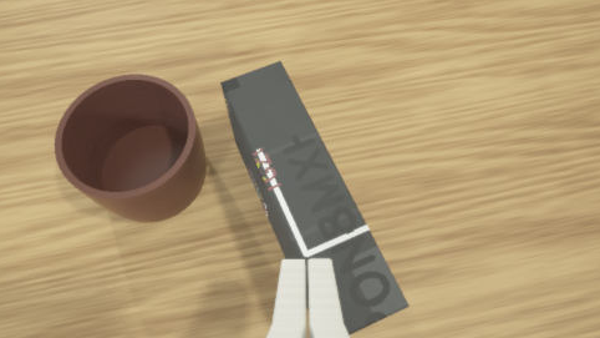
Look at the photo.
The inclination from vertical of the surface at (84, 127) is 1 degree.
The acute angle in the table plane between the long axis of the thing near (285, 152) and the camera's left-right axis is 66 degrees.
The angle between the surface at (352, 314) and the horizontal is 0 degrees.
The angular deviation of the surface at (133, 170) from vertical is 90 degrees.
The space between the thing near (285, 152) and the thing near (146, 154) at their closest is 1.5 centimetres.
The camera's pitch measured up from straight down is 23 degrees.
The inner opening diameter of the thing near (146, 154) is 5.5 centimetres.
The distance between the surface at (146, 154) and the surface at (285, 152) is 9.5 centimetres.
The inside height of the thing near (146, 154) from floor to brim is 4.0 centimetres.
